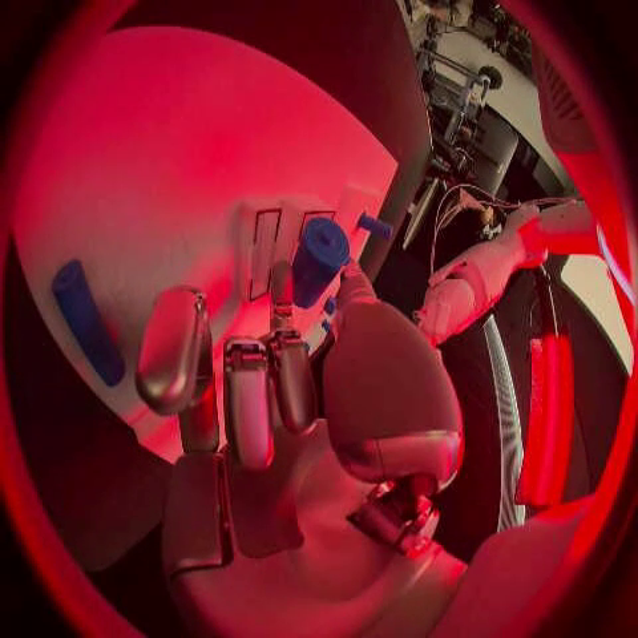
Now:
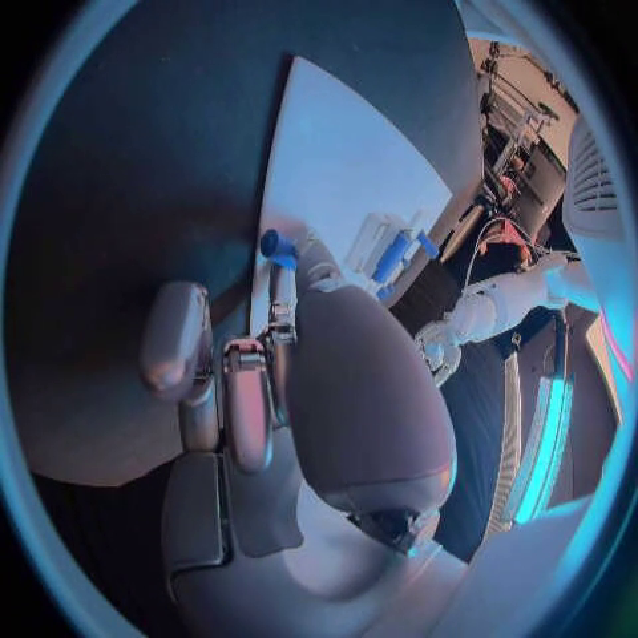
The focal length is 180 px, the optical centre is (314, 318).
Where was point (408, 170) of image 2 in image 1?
[301, 116]
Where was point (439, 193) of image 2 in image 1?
[377, 159]
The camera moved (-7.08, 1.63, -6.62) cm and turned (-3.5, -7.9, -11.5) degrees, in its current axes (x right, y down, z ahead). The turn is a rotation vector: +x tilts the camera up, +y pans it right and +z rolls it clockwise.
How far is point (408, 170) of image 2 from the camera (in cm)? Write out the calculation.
In image 1: (301, 116)
Lens distortion: too large to triangulate
Depth ≈ 14.2 cm
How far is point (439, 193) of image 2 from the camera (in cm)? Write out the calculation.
In image 1: (377, 159)
Lens distortion: too large to triangulate
Depth ≈ 22.4 cm
